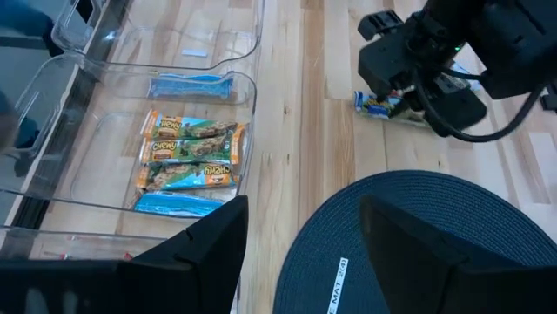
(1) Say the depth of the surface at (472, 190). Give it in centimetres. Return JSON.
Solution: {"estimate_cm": 38.3}
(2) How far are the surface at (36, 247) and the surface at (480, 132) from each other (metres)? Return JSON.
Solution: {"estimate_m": 0.627}
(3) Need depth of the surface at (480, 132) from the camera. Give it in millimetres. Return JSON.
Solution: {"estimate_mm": 423}
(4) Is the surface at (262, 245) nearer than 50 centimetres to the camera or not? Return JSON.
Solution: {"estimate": true}
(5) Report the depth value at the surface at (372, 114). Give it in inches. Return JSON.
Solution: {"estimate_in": 17.0}
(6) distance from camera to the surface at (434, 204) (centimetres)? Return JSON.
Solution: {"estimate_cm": 37.4}
